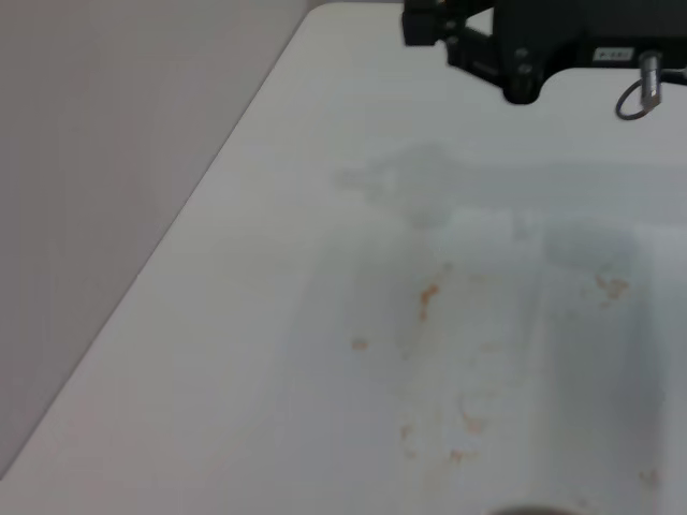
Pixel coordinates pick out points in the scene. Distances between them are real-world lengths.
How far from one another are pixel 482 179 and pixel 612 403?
19.0cm

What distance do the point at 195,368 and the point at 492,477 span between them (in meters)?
0.181

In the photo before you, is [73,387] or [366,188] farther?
[366,188]

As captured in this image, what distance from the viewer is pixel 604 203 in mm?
443

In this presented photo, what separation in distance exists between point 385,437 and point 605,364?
0.128 m

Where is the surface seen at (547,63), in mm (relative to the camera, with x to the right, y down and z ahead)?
(101, -94, 314)

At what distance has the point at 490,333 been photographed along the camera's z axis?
1.265ft

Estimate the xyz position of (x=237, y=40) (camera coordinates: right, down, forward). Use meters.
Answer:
(-0.081, -0.182, 0.543)

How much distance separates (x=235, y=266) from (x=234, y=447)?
0.134 metres

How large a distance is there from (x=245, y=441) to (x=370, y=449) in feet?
0.226

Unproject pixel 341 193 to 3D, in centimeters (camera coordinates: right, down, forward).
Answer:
(0.4, -5.0, 48.5)

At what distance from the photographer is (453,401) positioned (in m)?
0.358

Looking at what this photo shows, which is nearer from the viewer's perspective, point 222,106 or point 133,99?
point 133,99

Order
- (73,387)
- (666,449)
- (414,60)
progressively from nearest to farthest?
(666,449) → (73,387) → (414,60)

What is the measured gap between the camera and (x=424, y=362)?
37.8 centimetres

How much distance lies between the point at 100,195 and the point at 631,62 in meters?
0.302

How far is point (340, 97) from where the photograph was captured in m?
0.568

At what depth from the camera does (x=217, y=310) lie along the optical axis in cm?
42.4

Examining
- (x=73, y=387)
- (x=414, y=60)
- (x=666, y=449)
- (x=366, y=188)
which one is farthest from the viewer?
(x=414, y=60)

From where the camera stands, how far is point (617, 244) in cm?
41.9

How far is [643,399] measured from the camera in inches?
13.62

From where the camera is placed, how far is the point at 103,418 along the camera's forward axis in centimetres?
38.0
